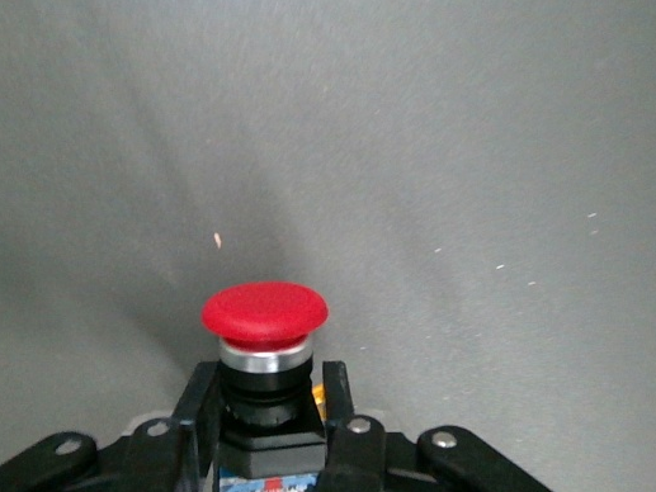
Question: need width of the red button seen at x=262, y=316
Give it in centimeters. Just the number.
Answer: 3.7

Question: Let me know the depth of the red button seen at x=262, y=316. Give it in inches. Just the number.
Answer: 5.7

